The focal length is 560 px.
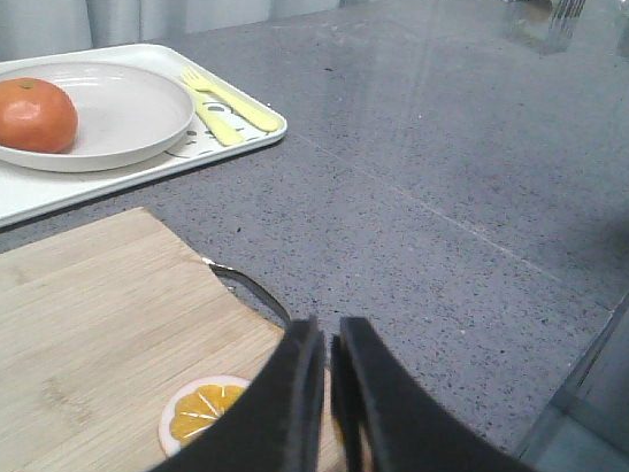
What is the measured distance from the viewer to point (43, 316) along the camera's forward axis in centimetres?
33.1

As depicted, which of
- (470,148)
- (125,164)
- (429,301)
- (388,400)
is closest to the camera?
(388,400)

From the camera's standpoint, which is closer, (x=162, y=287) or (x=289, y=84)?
(x=162, y=287)

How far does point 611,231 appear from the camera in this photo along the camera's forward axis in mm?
507

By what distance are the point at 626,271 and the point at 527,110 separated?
318 millimetres

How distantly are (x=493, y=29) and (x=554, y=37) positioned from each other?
0.366 ft

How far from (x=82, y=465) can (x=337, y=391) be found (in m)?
0.201

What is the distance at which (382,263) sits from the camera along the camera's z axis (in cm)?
42.9

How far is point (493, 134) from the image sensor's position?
0.642 m

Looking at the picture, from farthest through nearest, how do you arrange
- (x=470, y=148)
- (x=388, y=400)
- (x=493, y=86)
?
(x=493, y=86)
(x=470, y=148)
(x=388, y=400)

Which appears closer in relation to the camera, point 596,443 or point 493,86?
point 493,86

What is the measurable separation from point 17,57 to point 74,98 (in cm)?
15.4

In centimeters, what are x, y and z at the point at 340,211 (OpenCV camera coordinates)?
(2.3, -2.1, 47.9)

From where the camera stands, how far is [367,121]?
0.631 metres

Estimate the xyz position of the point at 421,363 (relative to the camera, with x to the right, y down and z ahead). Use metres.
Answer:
(0.067, 0.080, 0.354)

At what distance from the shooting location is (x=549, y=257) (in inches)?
18.16

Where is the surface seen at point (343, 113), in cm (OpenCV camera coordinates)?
(3.3, -14.1, 64.0)

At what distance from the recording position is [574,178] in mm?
580

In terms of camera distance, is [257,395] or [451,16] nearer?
[257,395]

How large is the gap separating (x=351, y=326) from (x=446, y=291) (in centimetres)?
31.1

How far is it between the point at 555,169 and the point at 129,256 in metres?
0.442

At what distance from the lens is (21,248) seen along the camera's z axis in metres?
0.374

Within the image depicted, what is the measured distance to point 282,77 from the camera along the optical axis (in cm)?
70.6
